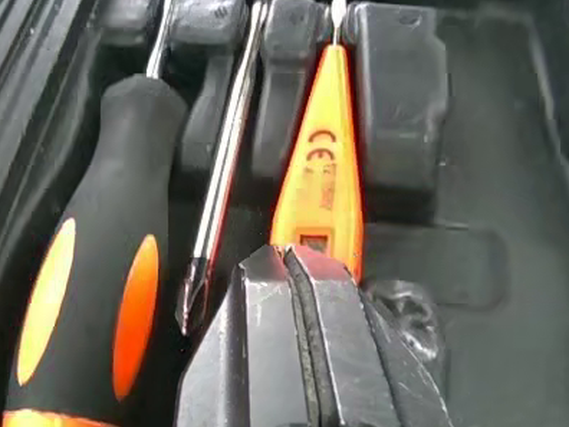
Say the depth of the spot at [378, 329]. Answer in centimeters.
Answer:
7.1 cm
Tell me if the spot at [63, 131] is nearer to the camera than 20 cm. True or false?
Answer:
True
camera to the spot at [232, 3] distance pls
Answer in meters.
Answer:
0.141 m
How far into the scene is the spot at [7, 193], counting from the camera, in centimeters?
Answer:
10.8 cm
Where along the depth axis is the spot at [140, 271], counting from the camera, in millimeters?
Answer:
104 mm
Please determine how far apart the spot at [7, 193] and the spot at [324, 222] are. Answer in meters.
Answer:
0.062 m
